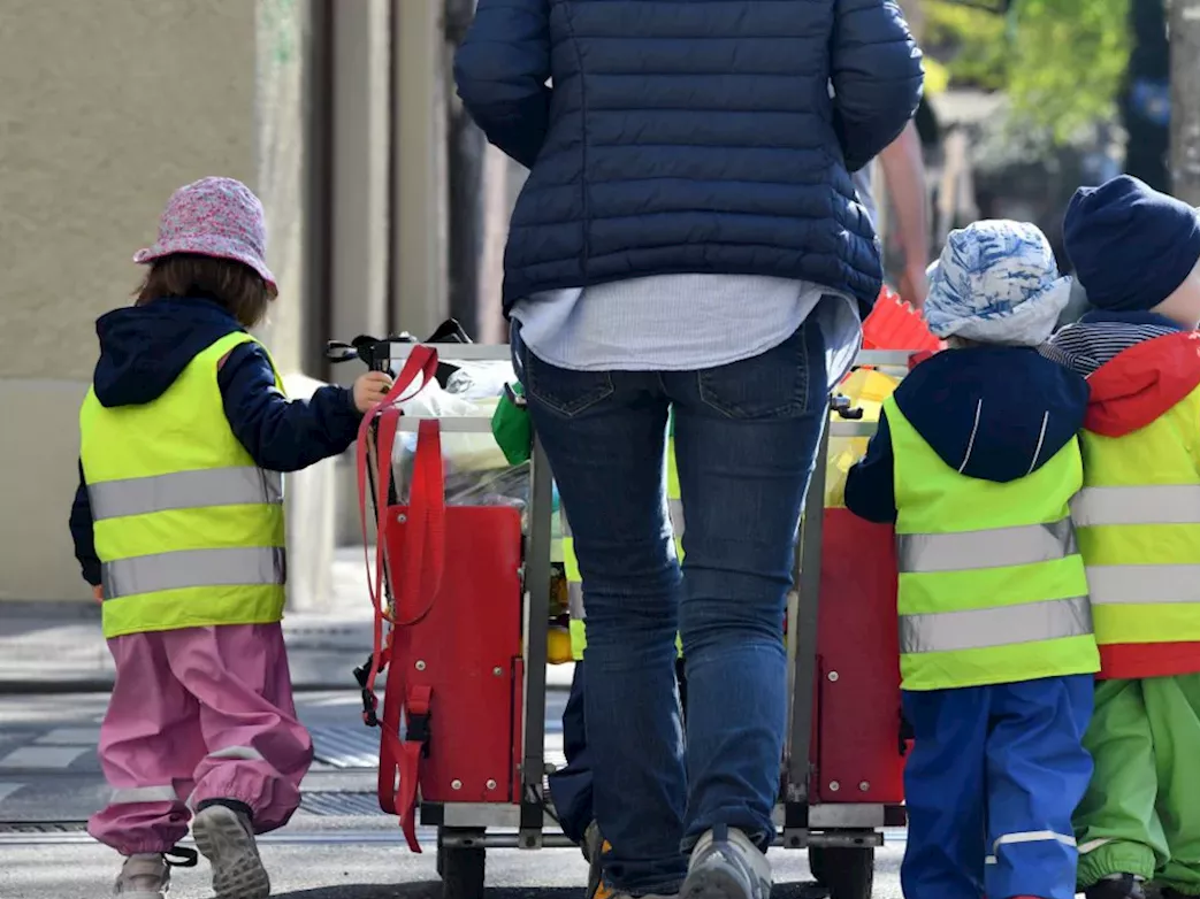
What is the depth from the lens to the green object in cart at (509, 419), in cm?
999.2
